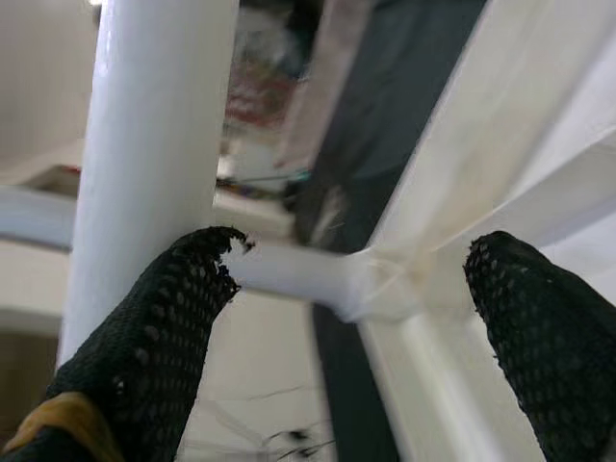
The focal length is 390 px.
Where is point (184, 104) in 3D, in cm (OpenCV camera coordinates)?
(-3.0, -2.8, 8.9)

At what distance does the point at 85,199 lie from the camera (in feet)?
0.307

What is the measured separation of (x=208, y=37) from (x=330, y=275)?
22.0 cm

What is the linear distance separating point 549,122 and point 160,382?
0.216 m

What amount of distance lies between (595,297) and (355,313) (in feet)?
0.721

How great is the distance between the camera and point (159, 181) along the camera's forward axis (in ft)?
0.289

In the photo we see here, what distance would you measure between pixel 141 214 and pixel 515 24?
0.223 meters

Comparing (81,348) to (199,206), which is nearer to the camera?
(81,348)

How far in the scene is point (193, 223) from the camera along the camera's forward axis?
0.094 m

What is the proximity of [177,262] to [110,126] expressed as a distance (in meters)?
0.036

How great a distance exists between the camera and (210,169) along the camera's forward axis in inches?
3.76

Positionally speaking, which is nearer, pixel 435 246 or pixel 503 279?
pixel 503 279

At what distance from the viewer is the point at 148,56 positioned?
84mm

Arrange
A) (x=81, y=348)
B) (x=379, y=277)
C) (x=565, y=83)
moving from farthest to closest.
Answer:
(x=379, y=277)
(x=565, y=83)
(x=81, y=348)

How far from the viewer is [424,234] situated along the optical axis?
0.252 metres

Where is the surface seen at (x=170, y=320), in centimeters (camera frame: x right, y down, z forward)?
(-2.5, 1.6, 6.7)

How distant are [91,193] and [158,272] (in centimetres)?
3.4

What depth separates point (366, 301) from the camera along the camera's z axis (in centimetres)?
27.1

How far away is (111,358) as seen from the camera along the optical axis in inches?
2.27

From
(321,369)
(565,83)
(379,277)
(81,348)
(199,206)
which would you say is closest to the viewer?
(81,348)

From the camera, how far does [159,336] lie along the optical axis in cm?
6.3

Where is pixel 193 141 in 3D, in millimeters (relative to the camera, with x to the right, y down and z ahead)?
(-28, -20, 91)

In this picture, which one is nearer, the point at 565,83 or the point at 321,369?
the point at 565,83
